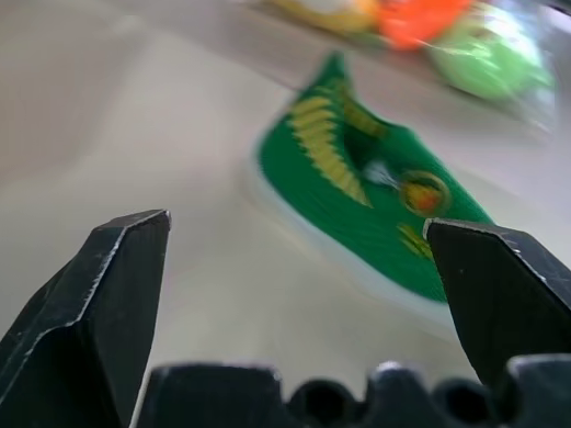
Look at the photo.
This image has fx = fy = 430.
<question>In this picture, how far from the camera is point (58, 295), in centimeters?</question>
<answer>Looks like 6.1 cm.</answer>
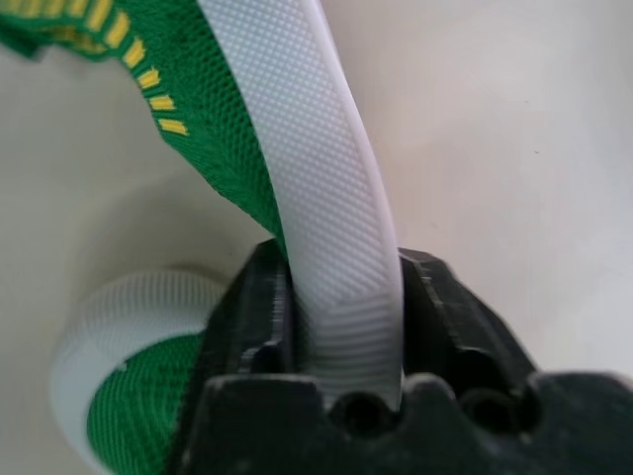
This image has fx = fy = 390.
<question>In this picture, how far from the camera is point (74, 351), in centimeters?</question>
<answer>Looks like 9.9 cm.</answer>
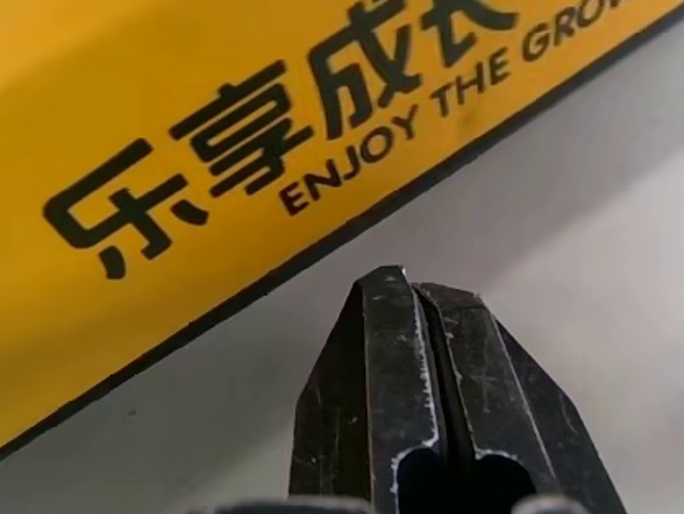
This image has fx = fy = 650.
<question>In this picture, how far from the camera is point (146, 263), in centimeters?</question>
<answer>Looks like 8.4 cm.</answer>
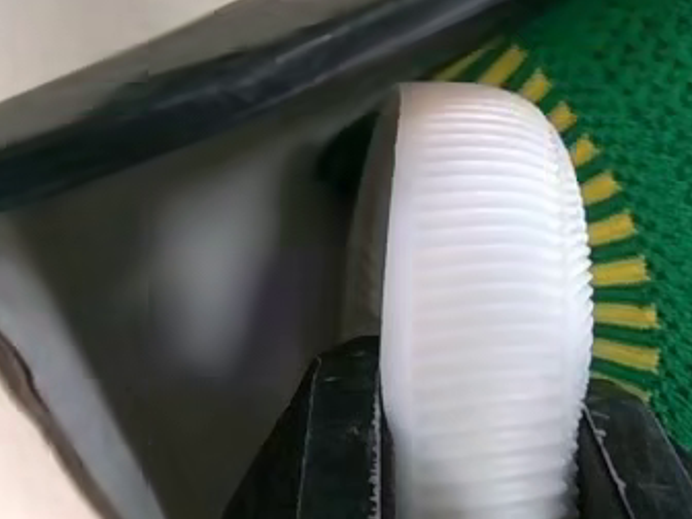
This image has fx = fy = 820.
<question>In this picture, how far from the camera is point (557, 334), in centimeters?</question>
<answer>Looks like 7.7 cm.</answer>
